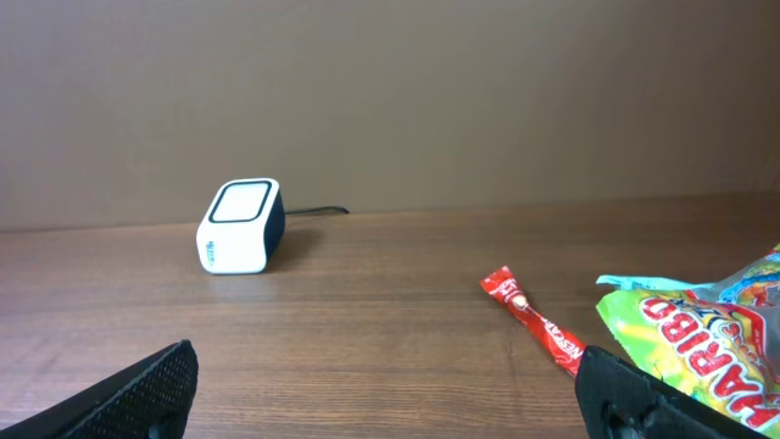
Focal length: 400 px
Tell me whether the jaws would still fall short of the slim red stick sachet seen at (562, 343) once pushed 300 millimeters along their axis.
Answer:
No
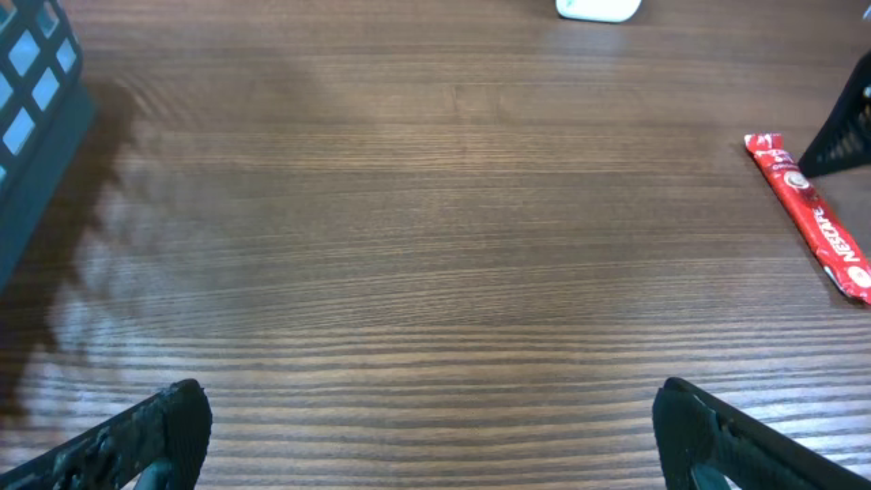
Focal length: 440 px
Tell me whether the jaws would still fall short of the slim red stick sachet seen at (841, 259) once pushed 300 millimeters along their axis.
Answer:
No
